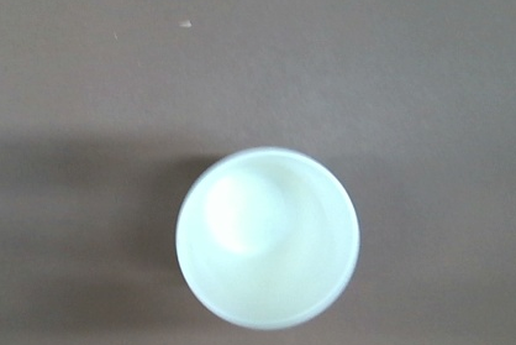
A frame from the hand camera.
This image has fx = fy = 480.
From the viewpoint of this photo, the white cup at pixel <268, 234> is 27.0 centimeters away.
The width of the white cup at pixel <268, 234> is 8.5 centimeters.
